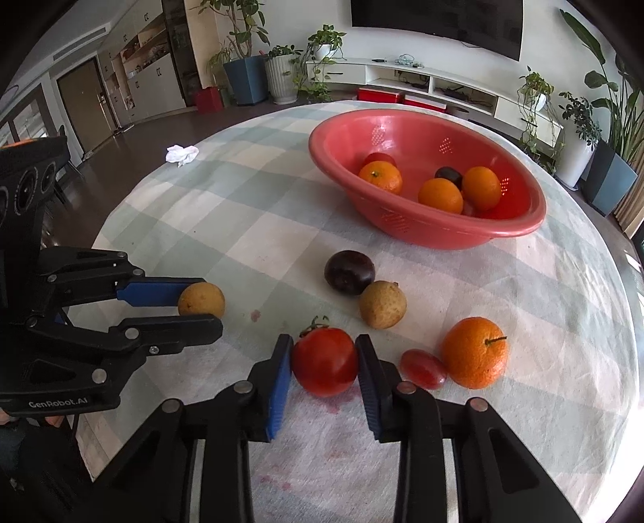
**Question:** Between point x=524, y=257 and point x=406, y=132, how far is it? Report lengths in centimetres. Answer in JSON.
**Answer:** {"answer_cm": 17.2}

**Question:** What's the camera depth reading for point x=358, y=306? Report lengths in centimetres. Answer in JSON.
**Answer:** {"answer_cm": 14.8}

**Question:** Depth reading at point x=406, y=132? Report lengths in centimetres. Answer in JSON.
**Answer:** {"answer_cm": 21.9}

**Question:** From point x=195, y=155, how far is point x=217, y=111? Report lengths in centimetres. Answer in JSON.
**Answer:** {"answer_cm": 257.8}

